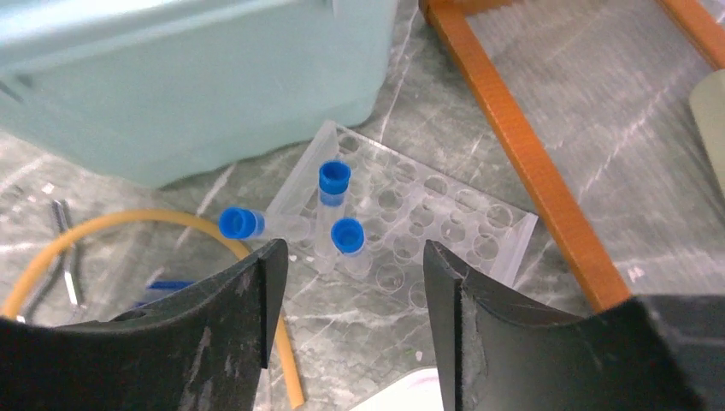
Mirror this picture across its vertical midline: is the pale teal bin at (157, 89) now right or left of centre?
right
Compared with the spot now at the image centre, does the pale teal bin at (157, 89) slip out of the picture earlier or later when the camera turns right?
earlier
